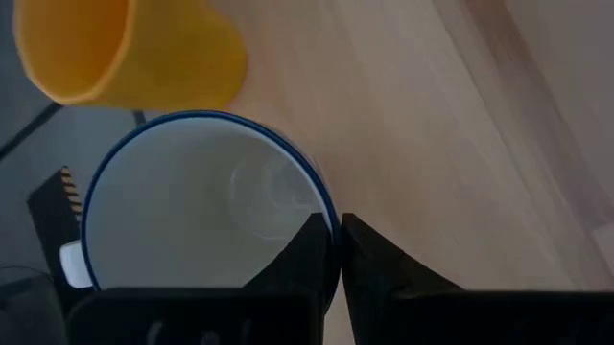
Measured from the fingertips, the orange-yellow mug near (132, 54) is 5in away.
